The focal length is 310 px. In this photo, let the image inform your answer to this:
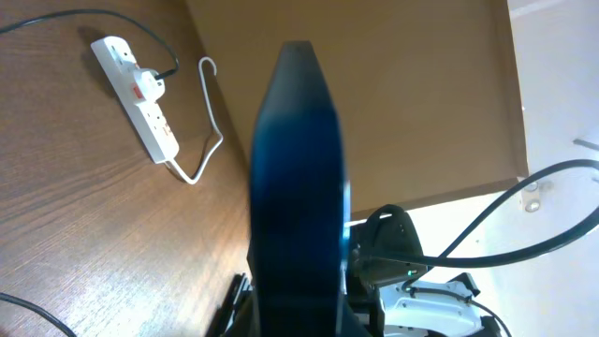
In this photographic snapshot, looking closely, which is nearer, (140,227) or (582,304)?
(140,227)

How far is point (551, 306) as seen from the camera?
2.295m

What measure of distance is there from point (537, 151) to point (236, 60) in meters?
1.890

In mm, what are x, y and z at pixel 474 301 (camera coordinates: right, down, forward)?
(235, 179, 406)

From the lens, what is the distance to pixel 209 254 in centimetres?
60.5

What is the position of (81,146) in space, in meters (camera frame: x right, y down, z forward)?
(-0.278, -0.029, 0.383)

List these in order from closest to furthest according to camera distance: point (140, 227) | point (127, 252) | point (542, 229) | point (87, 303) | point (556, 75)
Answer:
point (87, 303)
point (127, 252)
point (140, 227)
point (556, 75)
point (542, 229)

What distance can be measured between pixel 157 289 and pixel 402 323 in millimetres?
343

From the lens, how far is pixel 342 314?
0.198 feet

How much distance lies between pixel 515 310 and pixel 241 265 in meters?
2.579

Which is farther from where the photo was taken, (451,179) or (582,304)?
(582,304)

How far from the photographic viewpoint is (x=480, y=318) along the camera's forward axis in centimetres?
39.7

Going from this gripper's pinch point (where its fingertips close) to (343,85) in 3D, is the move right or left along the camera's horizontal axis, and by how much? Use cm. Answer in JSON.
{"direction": "right", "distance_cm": 12.7}

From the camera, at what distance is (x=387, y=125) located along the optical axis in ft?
2.945

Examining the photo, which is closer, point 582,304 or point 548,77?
point 548,77

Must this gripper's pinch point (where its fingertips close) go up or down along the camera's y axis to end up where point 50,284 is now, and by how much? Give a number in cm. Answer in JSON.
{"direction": "down", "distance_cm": 8.2}

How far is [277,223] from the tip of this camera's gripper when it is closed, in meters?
0.050

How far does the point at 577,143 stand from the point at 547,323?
4.900 feet

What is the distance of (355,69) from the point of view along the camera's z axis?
860mm

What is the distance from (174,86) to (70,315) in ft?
1.548

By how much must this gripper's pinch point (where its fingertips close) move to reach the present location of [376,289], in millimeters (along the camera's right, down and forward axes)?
(75, 83, 198)

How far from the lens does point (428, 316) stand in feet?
1.211

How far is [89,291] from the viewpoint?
34.1cm

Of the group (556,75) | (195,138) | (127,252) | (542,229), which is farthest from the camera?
(542,229)

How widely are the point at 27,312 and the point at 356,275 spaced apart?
306 millimetres

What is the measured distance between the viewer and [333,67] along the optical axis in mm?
864

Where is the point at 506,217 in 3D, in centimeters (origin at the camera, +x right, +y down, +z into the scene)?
(155.0, 36.4, 225.9)
